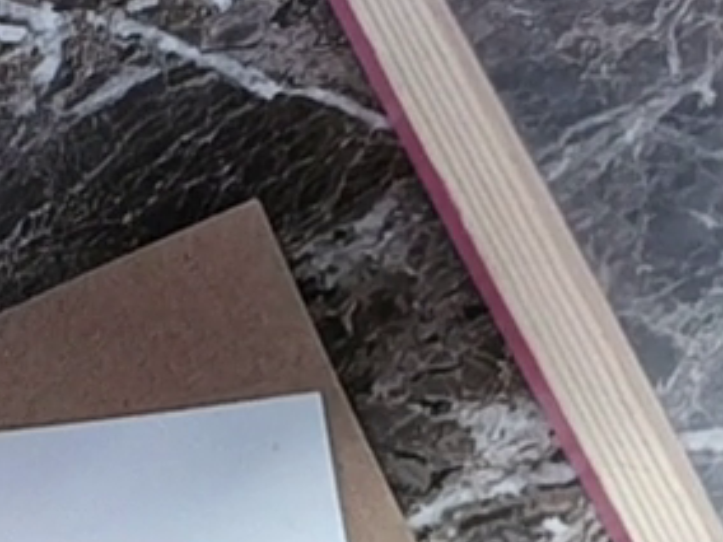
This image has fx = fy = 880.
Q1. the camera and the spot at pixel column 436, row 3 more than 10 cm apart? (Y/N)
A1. Y.

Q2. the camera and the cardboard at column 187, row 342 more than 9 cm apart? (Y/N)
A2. Y.

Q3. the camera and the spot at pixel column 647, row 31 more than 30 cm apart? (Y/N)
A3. N.

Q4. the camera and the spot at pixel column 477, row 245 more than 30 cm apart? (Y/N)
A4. N.

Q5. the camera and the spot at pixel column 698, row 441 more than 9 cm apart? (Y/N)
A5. Y.

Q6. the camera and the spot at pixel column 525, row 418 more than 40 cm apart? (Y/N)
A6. N.

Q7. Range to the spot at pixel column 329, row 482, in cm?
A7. Approximately 16.3 cm.

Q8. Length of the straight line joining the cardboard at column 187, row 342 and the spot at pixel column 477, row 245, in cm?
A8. Approximately 5.9 cm.

